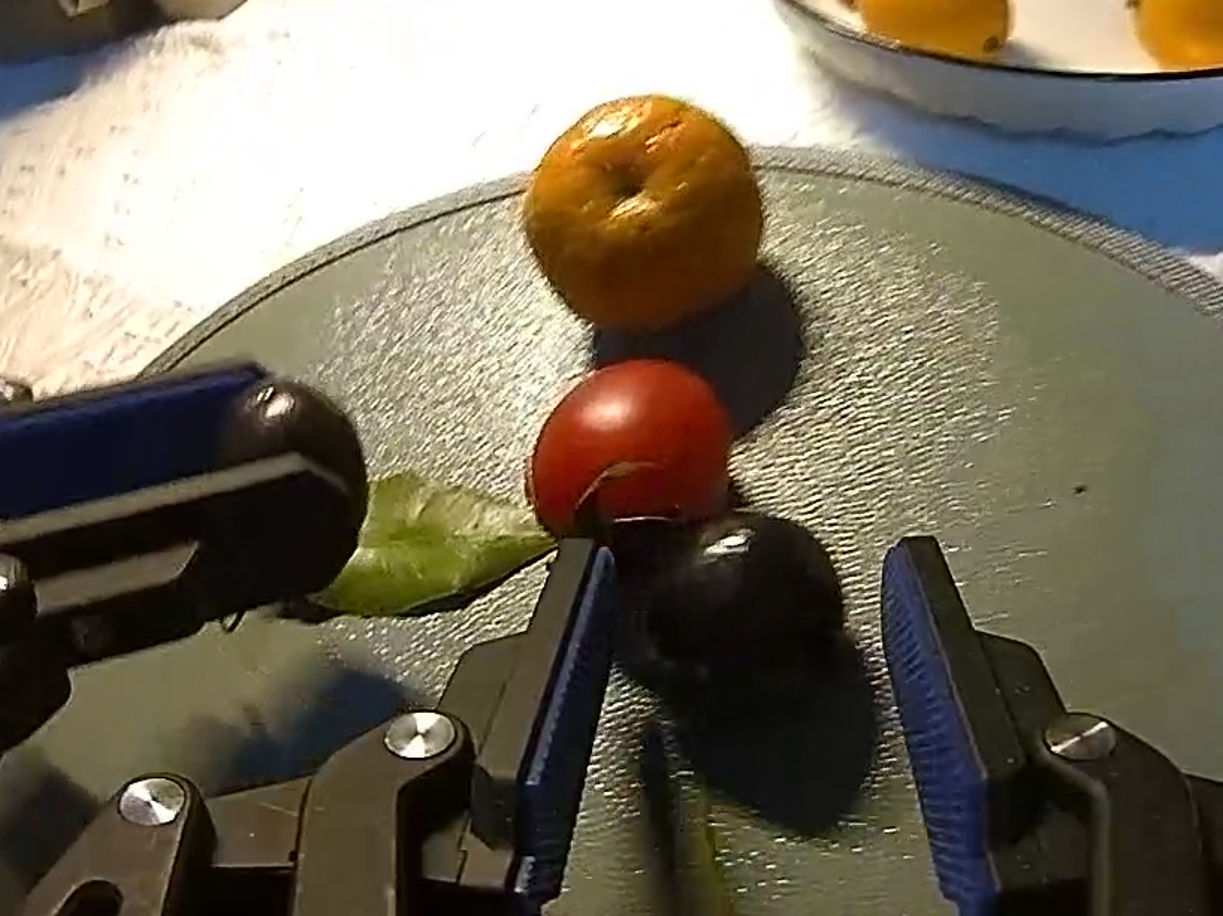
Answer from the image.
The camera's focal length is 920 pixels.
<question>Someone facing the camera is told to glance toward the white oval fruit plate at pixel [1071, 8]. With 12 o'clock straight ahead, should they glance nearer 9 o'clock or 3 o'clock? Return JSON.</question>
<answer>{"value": "9 o'clock"}</answer>
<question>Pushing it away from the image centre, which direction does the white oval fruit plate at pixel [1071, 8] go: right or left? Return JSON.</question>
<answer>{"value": "right"}</answer>
